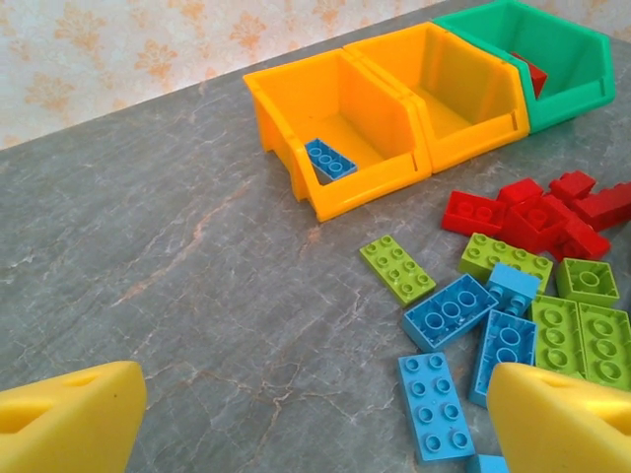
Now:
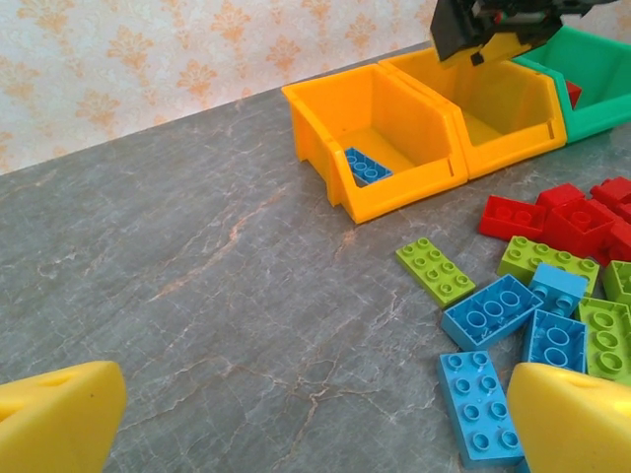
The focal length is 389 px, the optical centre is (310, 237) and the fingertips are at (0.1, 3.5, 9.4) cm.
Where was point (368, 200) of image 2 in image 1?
[331, 198]
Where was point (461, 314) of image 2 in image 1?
[420, 316]
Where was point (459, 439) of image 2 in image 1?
[414, 440]
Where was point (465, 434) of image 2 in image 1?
[419, 436]
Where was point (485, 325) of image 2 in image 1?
[442, 327]
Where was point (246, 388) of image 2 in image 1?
[211, 394]
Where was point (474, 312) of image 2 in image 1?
[433, 314]
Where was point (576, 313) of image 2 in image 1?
[528, 312]
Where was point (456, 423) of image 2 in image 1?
[411, 424]
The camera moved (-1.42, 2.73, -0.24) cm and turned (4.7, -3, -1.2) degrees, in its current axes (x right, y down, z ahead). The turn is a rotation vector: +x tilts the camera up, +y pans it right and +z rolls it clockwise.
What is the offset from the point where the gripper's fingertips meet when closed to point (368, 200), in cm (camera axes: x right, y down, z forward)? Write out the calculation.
Same point in image 1: (331, 198)
Lens distortion: small
Corrected for the turn = (331, 198) rotated by (-4.7, 3, 1.2) degrees = (352, 231)
Parallax in y = 231 - 200 = 31 px
Pixels from centre = 231 - 237 = -6 px
Depth = (focal length × move down - pixels from centre × move ahead) / parallax = (389 × 2.73 - (-6) × (-0.24)) / 31 = (1061.97 - 1.44) / 31 = 1060.53 / 31 = 34.2 cm
Right of the camera = (x - centre x) × depth / focal length = (368 - 310) × 34.2 / 389 = 5.1 cm
Down from the camera = (y - centre y) × depth / focal length = (200 - 237) × 34.2 / 389 = -3.3 cm
From the fingertips = (right, down, depth) - fingertips = (5.1, -3.3, 34.2) - (0.1, 3.5, 9.4) = (5.0, -6.8, 24.8) cm
Between the fingers? no
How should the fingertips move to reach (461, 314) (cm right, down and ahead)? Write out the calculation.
Same point in image 1: (420, 316)
Lens distortion: small
Corrected for the turn = (420, 316) rotated by (-4.7, 3, 1.2) degrees = (443, 354)
Parallax in y = 354 - 314 = 40 px
Pixels from centre = 354 - 237 = 117 px
Depth = (focal length × move down - pixels from centre × move ahead) / parallax = (389 × 2.73 - 117 × (-0.24)) / 40 = (1061.97 - (-28.08)) / 40 = 1090.05 / 40 = 27.3 cm
Right of the camera = (x - centre x) × depth / focal length = (461 - 310) × 27.3 / 389 = 10.6 cm
Down from the camera = (y - centre y) × depth / focal length = (314 - 237) × 27.3 / 389 = 5.4 cm
From the fingertips = (right, down, depth) - fingertips = (10.6, 5.4, 27.3) - (0.1, 3.5, 9.4) = (10.5, 1.9, 17.9) cm
Between the fingers? no
